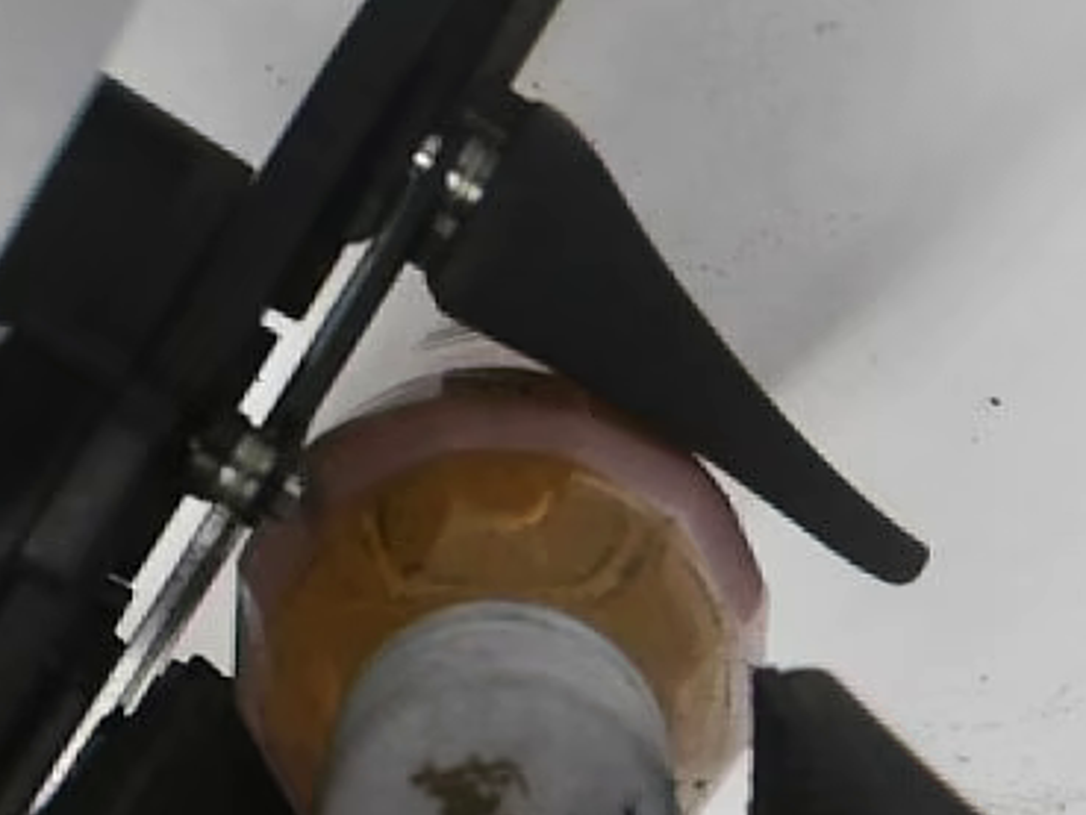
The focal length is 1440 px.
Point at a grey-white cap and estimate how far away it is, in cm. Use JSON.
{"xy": [495, 804], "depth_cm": 11.1}
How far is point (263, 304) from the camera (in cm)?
14.4
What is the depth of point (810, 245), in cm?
31.7
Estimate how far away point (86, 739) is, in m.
0.171
